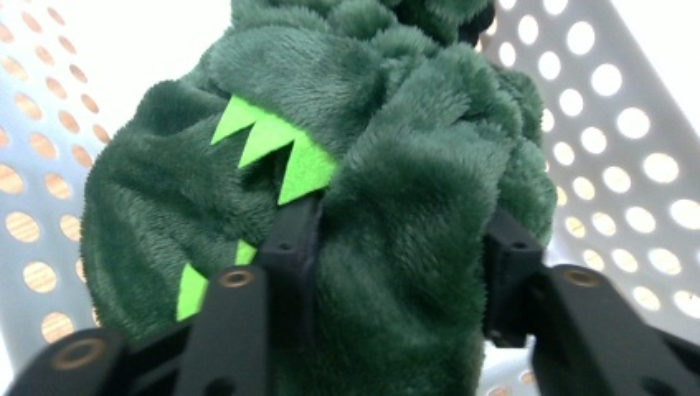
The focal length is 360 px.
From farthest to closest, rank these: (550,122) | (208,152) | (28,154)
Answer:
(550,122)
(28,154)
(208,152)

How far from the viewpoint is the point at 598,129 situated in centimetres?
10.9

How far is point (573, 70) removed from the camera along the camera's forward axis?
0.108 meters

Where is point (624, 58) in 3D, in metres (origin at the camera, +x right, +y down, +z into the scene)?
(0.072, -0.037, 0.093)

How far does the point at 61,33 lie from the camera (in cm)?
14.7

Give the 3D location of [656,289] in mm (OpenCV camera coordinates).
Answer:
(99, 30, 115)

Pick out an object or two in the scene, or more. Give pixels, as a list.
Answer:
- bright green felt spikes (266, 137)
- dark green plush toy (347, 205)

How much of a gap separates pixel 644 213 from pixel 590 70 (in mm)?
46

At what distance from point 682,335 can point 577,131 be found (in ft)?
0.238

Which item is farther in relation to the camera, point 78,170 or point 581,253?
point 581,253

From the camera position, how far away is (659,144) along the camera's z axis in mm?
94

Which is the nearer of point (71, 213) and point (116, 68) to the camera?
point (71, 213)

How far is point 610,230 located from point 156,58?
19.7 centimetres

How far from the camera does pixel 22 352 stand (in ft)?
0.258

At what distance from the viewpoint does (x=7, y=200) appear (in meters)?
0.091

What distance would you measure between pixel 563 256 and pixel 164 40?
0.659 ft

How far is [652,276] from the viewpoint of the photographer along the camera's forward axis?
0.374 ft

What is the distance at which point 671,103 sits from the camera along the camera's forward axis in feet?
0.287
